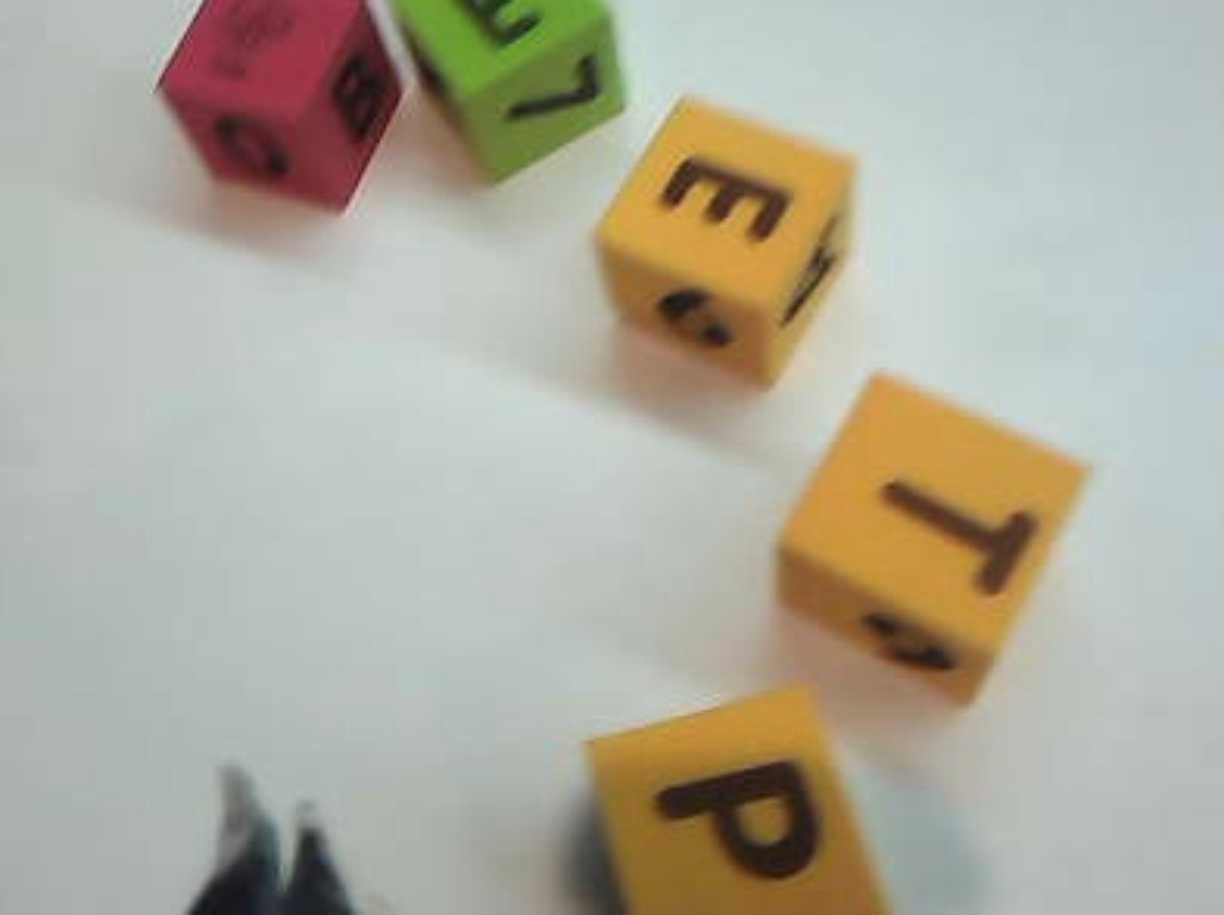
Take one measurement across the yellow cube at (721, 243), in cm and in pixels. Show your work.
Real size ≈ 6.4 cm
Opposite edges: (670, 341), (781, 132)
Size in the image = √((781 - 670)² + (341 - 132)²) = 237 px
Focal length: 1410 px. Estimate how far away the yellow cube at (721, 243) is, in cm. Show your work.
Distance = focal length × real size / size in the image = 1410 × 6.4 / 237 = 38.1 cm
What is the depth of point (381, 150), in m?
0.458
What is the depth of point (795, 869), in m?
0.286
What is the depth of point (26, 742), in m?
0.389
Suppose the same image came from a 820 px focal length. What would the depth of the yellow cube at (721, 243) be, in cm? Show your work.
Distance = focal length × real size / size in the image = 820 × 6.4 / 237 = 22.1 cm
